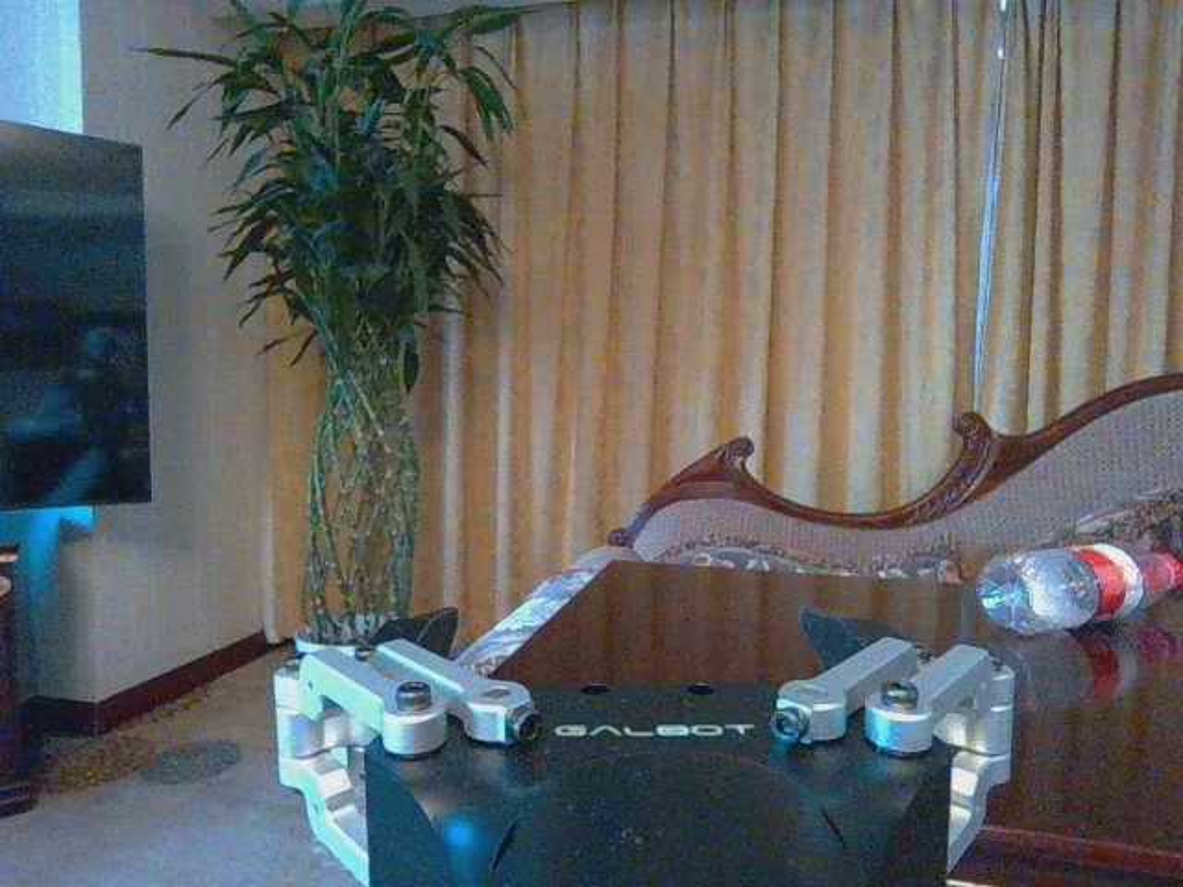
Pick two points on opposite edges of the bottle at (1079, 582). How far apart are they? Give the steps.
Physical size ≈ 6.4 cm
Endpoints: (1076, 545), (1084, 626)
Size in the image = sqrt((1084 - 1076)^2 + (626 - 545)^2) = 81 px
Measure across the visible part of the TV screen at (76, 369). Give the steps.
Physical size ≈ 93.2 cm
Endpoints: (76, 135), (76, 503)
Size in the image = 503 - 135 = 368 px
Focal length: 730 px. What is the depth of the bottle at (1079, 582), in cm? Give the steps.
Depth = focal length * physical size / size in the image = 730 * 6.4 / 81 = 57.7 cm
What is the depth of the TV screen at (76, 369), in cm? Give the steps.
Depth = focal length * physical size / size in the image = 730 * 93.2 / 368 = 184.9 cm
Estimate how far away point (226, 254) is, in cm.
200.2
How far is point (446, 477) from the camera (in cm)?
263.8
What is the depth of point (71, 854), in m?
1.57
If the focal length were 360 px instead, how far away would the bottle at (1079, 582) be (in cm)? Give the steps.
Depth = focal length * physical size / size in the image = 360 * 6.4 / 81 = 28.4 cm
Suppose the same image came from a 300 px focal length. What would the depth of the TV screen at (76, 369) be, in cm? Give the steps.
Depth = focal length * physical size / size in the image = 300 * 93.2 / 368 = 76.0 cm
